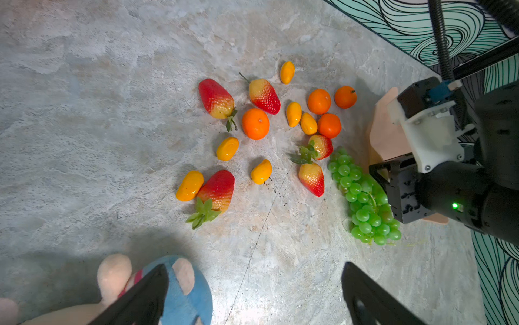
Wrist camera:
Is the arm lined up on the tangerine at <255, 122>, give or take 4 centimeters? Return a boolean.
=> True
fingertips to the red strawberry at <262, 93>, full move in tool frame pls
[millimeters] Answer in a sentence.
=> The gripper should go 10 millimeters right, 56 millimeters up and 230 millimeters forward.
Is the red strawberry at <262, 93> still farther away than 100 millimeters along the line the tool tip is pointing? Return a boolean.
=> True
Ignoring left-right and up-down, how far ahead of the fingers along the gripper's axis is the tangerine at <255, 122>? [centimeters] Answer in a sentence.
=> The approach-axis offset between the TCP and the tangerine at <255, 122> is 19.7 centimeters.
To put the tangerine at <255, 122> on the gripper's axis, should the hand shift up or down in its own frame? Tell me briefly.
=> Move the gripper up.
